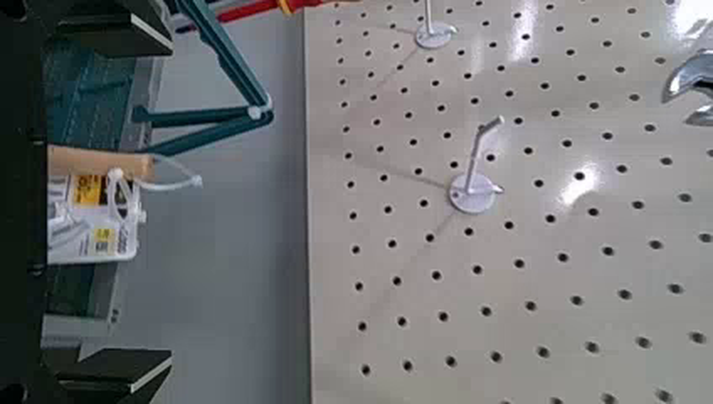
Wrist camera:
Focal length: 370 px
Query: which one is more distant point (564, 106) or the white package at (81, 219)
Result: Probably point (564, 106).
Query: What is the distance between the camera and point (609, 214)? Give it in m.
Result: Estimated at 0.251 metres.
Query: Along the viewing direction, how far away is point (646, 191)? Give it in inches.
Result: 9.9 inches.
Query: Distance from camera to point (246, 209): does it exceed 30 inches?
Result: No
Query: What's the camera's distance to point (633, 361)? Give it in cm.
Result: 21.7 centimetres from the camera.
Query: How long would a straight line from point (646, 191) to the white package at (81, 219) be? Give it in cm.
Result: It comes to 38.4 centimetres.
